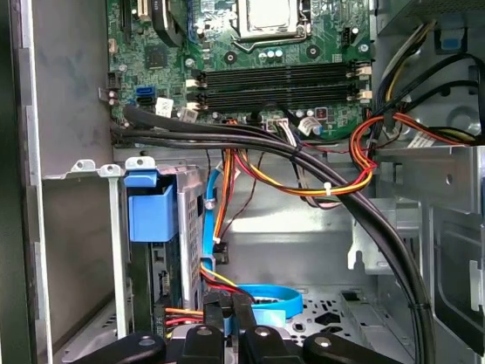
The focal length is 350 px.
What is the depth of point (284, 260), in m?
0.340
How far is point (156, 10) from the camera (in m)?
0.261
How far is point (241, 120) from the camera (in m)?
0.321
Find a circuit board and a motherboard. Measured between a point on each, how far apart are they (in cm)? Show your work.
Circuit board: at (140, 58), depth ≈ 33.6 cm
Motherboard: at (245, 40), depth ≈ 31.9 cm
Difference across the image ≈ 10.1 cm
Depth difference = 33.6 − 31.9 = 1.7 cm
Total distance = √(difference across the image² + depth difference²) = √(10.1² + 1.7²) = 10.2 cm
